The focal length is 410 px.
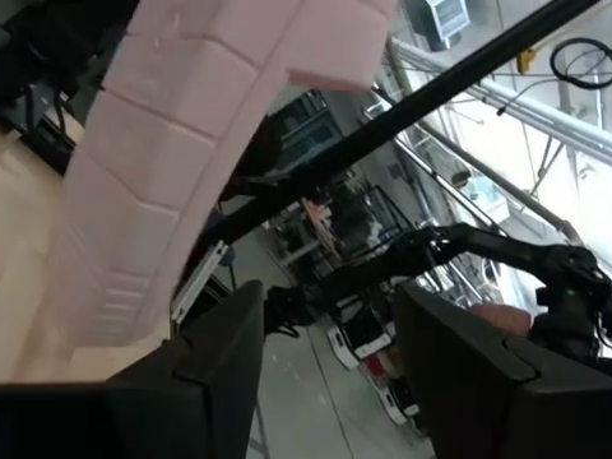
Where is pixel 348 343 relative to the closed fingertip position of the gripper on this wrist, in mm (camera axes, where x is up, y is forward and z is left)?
(-1391, 4998, -518)

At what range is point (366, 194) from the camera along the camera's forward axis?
4.870m

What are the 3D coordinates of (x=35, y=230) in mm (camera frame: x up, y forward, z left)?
(-1, 471, 319)

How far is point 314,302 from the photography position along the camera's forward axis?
84.1 cm

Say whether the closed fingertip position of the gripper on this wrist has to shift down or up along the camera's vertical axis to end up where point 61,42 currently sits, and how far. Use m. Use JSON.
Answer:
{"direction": "up", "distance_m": 0.241}

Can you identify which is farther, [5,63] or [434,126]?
[434,126]

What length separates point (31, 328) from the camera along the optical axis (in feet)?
1.274

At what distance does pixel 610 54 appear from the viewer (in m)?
2.040

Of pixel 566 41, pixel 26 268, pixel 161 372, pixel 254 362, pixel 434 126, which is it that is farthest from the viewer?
pixel 434 126

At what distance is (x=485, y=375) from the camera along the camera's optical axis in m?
0.065

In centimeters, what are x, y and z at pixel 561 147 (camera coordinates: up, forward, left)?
(65.2, 332.7, -202.8)

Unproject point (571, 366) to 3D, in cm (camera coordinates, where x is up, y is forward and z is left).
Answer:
(-2.1, 6.3, -4.0)

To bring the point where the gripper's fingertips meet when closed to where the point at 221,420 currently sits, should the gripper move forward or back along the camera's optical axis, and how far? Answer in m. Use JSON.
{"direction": "back", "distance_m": 0.043}

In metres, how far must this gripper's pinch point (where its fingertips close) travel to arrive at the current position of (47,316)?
0.418

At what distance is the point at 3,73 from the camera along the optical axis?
19.19 inches

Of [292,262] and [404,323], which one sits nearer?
[404,323]

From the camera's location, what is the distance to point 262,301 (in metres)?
0.102

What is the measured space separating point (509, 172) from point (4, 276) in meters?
4.318

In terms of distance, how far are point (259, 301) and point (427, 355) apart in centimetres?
3.8

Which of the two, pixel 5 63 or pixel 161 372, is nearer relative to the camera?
pixel 161 372

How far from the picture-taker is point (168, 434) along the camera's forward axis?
0.046 metres

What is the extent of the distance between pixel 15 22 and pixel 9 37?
29 mm

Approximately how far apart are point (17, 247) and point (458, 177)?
465.5 centimetres

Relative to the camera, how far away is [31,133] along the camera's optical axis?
21.12 inches

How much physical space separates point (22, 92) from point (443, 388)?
0.630 m

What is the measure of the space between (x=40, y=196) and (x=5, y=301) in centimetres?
18.1

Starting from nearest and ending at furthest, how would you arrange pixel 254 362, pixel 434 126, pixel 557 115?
pixel 254 362 < pixel 557 115 < pixel 434 126
